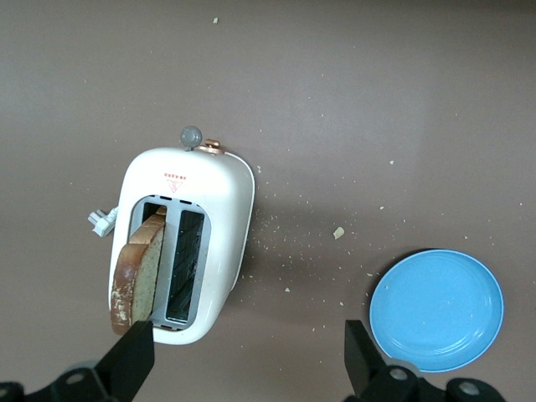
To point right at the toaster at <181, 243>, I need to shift 9.2cm to the left and 0.0cm up.
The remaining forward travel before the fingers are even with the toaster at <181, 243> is 20.5cm.
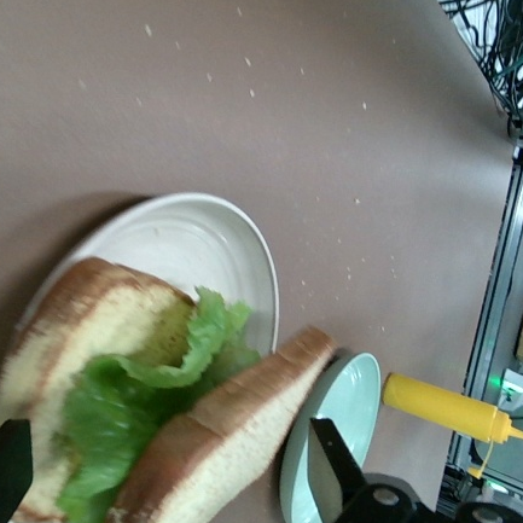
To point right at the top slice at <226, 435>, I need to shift 2.0cm to the right and 1.0cm down.
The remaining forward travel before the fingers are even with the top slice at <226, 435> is 1.6cm.
